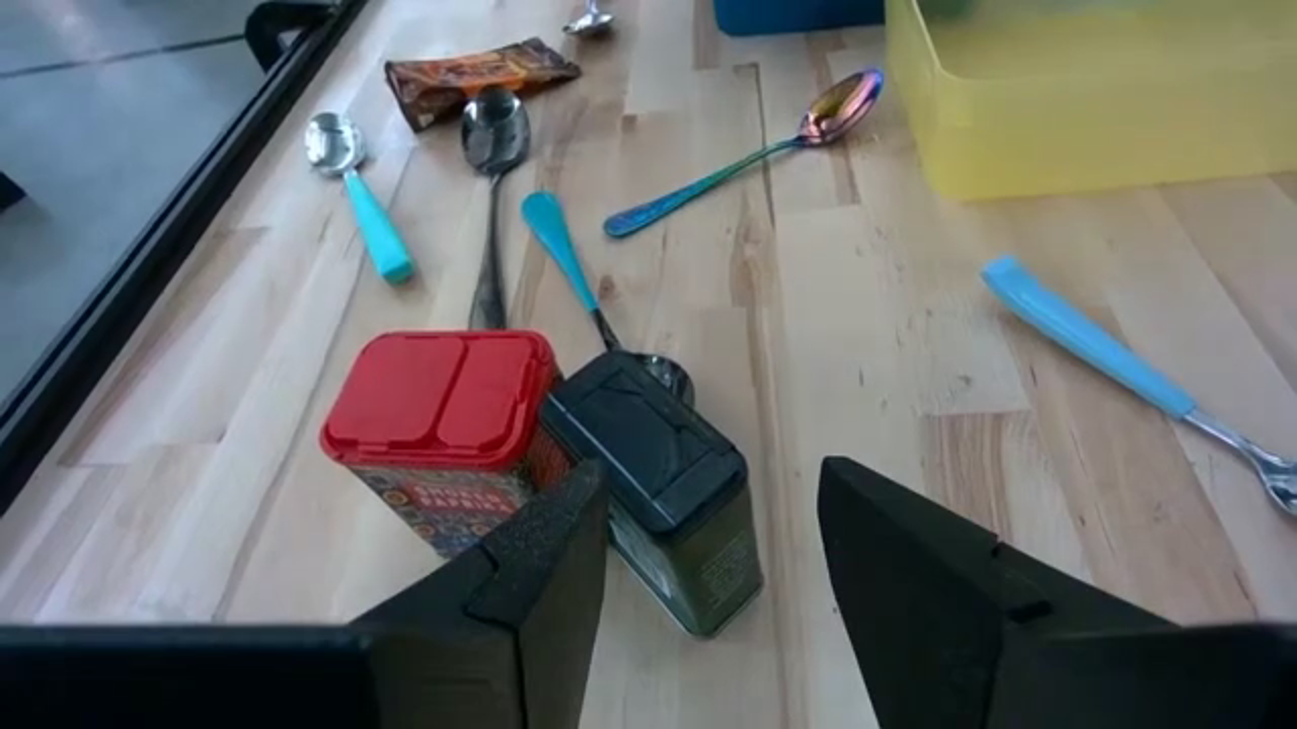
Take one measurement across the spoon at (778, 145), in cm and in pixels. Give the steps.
Physical size ≈ 16.3 cm
Edge pixels: (626, 235), (882, 84)
Apparent size = √((882 - 626)² + (235 - 84)²) = 297 px
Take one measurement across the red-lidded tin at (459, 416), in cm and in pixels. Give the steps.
Physical size ≈ 6.9 cm
Edge pixels: (386, 500), (534, 333)
Apparent size = √((534 - 386)² + (500 - 333)²) = 223 px
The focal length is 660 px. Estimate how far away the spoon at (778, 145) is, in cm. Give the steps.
Distance = focal length × physical size / apparent size = 660 × 16.3 / 297 = 36.2 cm
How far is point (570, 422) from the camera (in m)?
0.17
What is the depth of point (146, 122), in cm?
266.2
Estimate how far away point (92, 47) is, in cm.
330.3
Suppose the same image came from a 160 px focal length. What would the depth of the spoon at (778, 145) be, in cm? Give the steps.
Distance = focal length × physical size / apparent size = 160 × 16.3 / 297 = 8.8 cm
